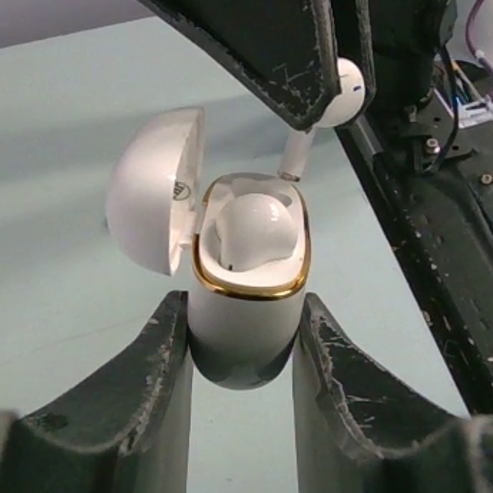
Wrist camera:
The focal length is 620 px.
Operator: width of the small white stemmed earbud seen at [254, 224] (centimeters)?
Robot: 1.4 cm
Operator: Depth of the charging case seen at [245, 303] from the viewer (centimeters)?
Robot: 10.9 cm
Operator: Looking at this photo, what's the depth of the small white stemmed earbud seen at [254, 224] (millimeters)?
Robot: 112 mm
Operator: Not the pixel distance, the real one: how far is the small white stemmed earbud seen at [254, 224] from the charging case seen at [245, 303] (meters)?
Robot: 0.014 m
